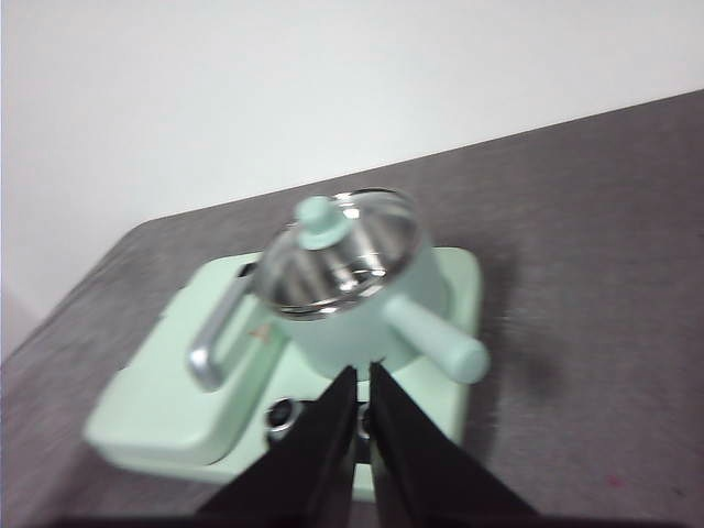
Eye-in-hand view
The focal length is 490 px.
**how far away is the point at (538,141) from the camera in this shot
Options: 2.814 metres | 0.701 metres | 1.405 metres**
0.701 metres

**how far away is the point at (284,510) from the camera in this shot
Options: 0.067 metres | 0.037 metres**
0.067 metres

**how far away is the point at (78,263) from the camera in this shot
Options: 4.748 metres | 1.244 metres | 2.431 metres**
1.244 metres

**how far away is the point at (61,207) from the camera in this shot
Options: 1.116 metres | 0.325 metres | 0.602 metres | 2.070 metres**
1.116 metres

